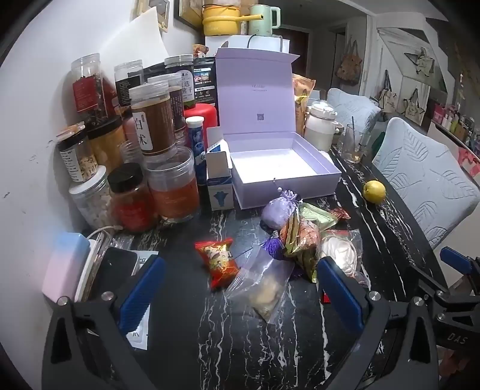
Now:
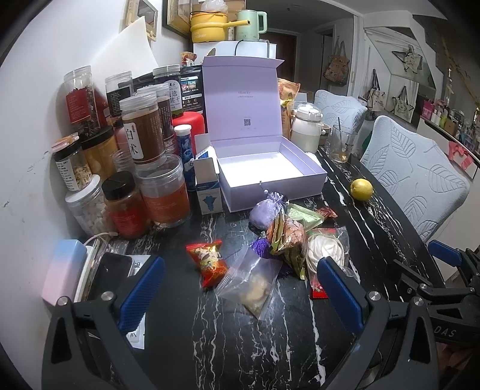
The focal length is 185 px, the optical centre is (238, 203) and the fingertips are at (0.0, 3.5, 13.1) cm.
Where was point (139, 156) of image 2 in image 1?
[149, 147]
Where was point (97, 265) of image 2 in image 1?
[100, 259]
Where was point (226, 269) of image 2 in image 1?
[237, 270]
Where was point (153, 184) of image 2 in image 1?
[162, 177]
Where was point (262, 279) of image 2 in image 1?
[274, 282]
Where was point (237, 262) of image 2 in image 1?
[249, 262]
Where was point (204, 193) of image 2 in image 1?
[215, 188]
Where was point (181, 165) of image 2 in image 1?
[192, 158]
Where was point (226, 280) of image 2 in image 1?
[236, 282]
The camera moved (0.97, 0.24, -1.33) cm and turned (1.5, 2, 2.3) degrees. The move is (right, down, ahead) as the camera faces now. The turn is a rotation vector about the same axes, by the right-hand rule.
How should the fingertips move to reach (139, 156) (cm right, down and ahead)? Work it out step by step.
In image 1: (149, 147)
Lens distortion: too large to triangulate
Depth ≈ 24.5 cm
Right of the camera ≈ -15.0 cm
Down from the camera ≈ -7.0 cm
From the fingertips = (right, down, depth) - fingertips = (-15.0, -7.0, 24.5) - (0.0, 3.5, 13.1) = (-15.0, -10.5, 11.4) cm
Between the fingers? no
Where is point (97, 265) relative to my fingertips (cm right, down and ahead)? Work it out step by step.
In image 1: (100, 259)
Lens distortion: too large to triangulate
Depth ≈ 22.5 cm
Right of the camera ≈ -23.4 cm
Down from the camera ≈ 10.2 cm
From the fingertips = (right, down, depth) - fingertips = (-23.4, 10.2, 22.5) - (0.0, 3.5, 13.1) = (-23.4, 6.7, 9.4) cm
Between the fingers? no
